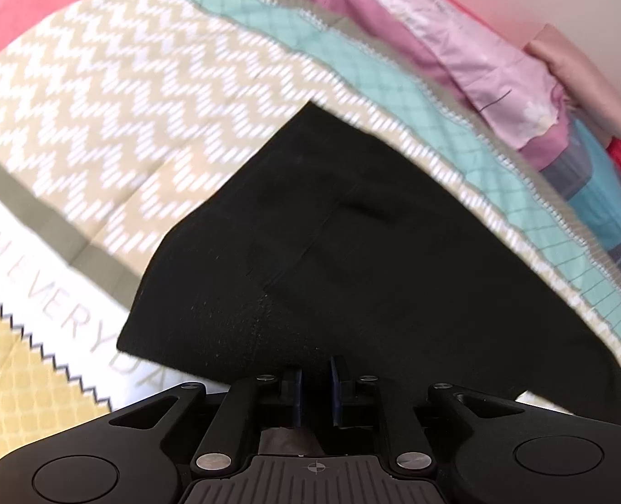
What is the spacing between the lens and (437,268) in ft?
0.897

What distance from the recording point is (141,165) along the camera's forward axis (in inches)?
8.67

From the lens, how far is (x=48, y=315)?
14.7 cm

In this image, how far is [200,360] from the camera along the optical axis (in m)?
0.173

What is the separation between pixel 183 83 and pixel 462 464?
321 mm

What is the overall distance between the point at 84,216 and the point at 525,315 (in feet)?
1.296

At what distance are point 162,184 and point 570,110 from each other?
4.088 feet

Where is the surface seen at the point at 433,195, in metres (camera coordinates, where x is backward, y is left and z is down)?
(-0.308, -0.118, -0.056)

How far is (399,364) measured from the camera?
0.220 meters

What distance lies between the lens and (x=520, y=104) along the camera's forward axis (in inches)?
26.90

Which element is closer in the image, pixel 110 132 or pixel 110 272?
pixel 110 272

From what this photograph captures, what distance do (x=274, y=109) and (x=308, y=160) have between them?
2.56 inches

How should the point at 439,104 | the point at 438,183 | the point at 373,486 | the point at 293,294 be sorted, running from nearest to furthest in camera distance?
the point at 373,486 < the point at 293,294 < the point at 438,183 < the point at 439,104

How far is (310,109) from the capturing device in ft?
0.974

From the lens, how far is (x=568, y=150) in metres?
0.690

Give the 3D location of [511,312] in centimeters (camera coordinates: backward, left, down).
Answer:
(-28.9, -19.9, 5.6)
